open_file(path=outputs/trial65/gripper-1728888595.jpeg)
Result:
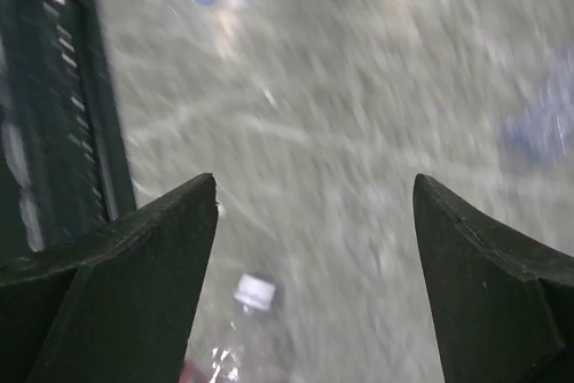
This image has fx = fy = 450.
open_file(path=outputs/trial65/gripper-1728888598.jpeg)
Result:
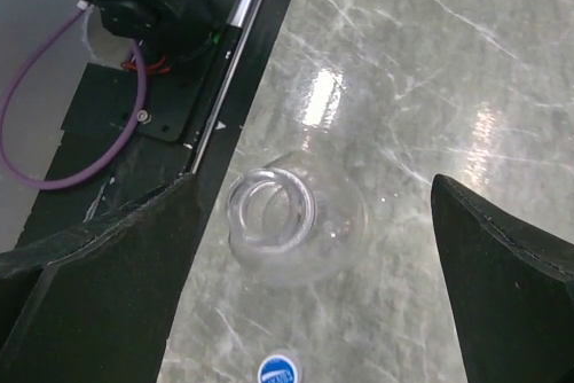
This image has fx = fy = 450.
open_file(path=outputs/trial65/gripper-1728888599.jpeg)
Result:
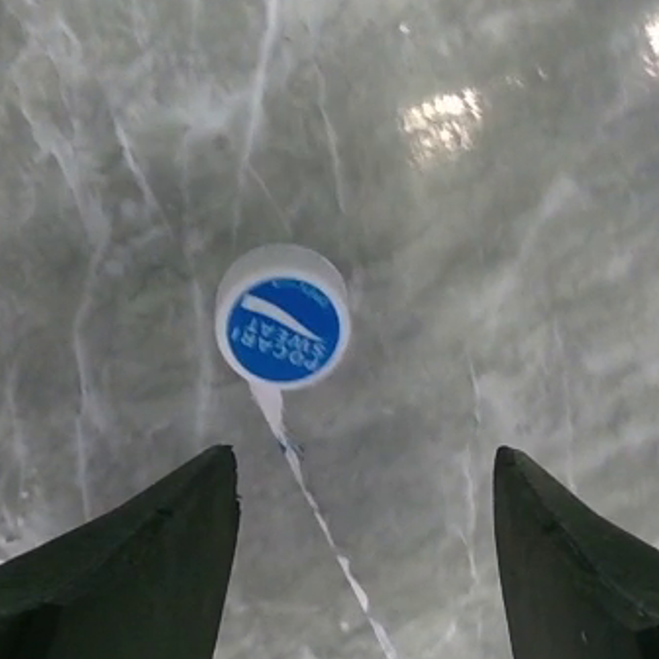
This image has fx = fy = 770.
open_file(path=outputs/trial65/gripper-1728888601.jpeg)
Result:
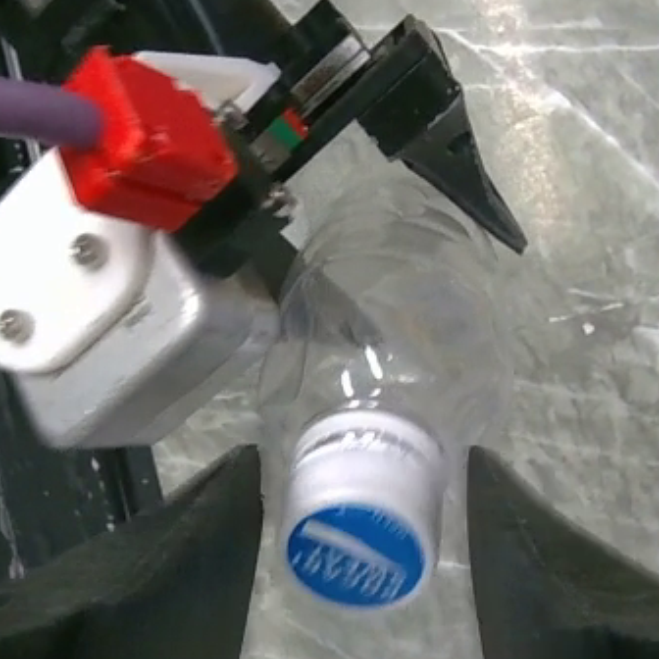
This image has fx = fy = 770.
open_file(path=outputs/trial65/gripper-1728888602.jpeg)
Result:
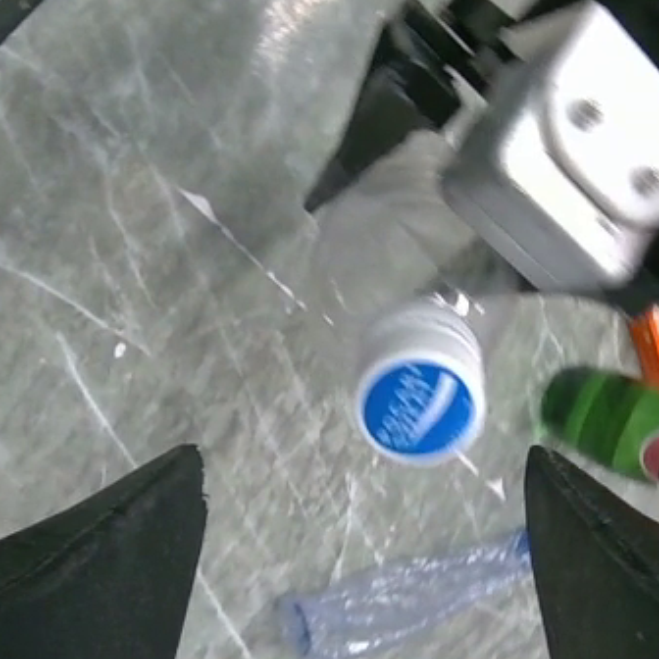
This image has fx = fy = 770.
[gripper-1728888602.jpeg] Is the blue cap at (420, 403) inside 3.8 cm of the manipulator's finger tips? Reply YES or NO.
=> YES.
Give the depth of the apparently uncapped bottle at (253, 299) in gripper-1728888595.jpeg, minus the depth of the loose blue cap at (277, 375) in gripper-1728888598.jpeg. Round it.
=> 8 cm.
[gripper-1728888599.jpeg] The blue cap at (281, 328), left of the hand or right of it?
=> Left.
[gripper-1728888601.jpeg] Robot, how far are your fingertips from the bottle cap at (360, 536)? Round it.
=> 2 cm.
